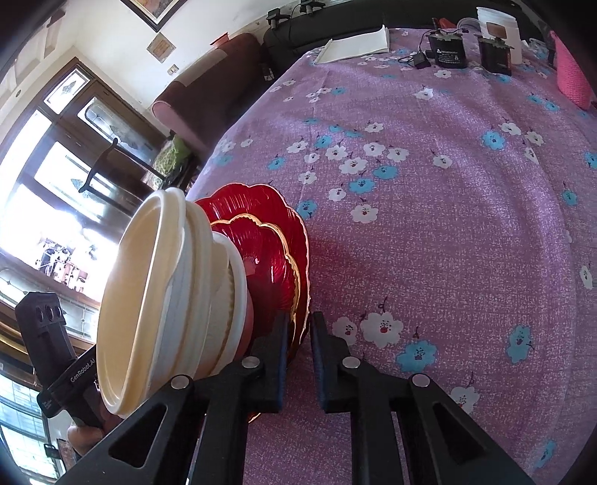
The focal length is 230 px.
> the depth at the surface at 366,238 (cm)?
roughly 15.9 centimeters
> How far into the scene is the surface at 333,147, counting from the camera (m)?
roughly 0.219 meters
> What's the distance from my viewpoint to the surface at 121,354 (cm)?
roughly 12.6 centimeters
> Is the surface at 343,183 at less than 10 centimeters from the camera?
no
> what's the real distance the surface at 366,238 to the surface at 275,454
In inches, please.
roughly 6.7 inches
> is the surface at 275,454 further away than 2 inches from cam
yes
